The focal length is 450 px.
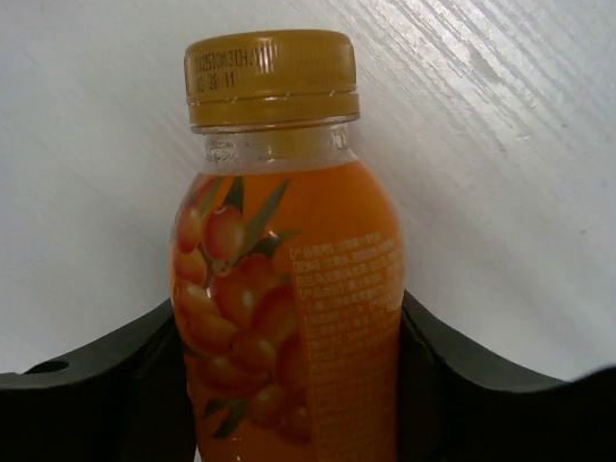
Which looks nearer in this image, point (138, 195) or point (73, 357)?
point (73, 357)

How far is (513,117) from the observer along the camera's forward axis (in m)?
0.132

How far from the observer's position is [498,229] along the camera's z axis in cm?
14.1

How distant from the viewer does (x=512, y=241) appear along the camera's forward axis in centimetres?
14.2

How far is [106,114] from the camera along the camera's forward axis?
0.478 ft

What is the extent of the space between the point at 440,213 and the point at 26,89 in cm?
14.0

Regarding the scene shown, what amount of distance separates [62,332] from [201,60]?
0.125 metres

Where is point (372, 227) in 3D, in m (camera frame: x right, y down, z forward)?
(0.015, -0.001, 0.101)

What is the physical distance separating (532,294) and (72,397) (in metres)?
0.137

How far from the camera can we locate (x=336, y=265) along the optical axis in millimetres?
95

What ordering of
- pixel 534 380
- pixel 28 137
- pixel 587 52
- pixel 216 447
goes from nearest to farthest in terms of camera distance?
pixel 534 380, pixel 216 447, pixel 587 52, pixel 28 137

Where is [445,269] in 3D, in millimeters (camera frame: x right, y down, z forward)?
(46, 13, 147)

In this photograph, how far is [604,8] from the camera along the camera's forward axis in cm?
12.1

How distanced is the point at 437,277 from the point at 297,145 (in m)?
0.075

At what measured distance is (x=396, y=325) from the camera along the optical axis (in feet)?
0.354

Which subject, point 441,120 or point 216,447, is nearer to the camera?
point 216,447

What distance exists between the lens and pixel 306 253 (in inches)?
3.65

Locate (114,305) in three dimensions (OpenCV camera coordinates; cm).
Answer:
(-7.1, 2.8, 16.4)

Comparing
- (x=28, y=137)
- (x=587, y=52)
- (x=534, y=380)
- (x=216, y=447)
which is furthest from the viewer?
(x=28, y=137)

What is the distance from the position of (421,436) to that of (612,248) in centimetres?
9.7

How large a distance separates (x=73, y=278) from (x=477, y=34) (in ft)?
0.517

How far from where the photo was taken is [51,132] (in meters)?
0.149

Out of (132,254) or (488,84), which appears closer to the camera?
(488,84)
